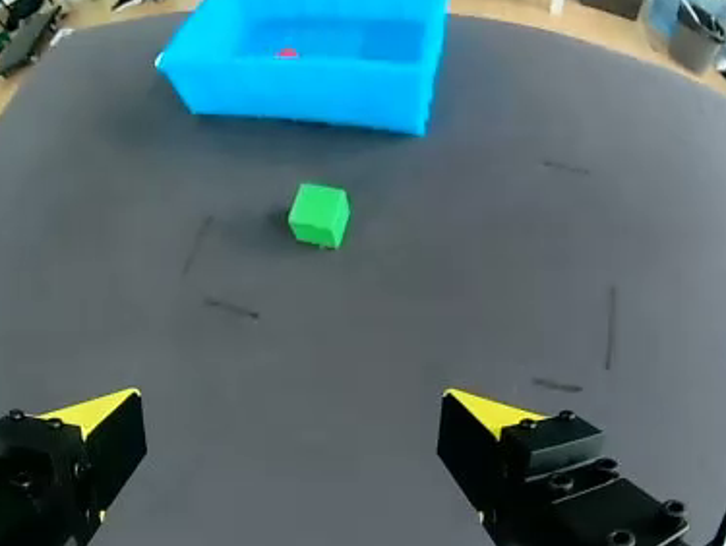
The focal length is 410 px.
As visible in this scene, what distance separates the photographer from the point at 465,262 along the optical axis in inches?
10.48

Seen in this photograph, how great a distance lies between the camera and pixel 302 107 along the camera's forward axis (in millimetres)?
304

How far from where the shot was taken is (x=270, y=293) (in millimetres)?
272

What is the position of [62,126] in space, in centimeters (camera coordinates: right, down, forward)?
(-34.9, -17.3, 36.6)

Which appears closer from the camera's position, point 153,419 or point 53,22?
point 153,419

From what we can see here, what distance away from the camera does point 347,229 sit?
28.3 cm

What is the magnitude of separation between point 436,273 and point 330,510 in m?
0.163

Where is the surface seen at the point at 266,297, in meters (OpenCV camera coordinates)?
(-0.065, 0.017, 0.271)

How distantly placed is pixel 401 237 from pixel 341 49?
0.684ft

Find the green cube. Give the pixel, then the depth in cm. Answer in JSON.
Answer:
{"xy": [322, 212], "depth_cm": 25.8}

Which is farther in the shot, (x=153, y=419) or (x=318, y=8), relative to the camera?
(x=318, y=8)

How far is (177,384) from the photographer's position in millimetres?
254

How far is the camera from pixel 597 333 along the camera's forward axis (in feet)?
0.781

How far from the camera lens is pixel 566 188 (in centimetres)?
27.8

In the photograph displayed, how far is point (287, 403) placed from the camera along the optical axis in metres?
0.243

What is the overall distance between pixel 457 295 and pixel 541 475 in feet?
0.628

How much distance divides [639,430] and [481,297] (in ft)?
0.486

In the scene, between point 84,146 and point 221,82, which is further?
point 84,146
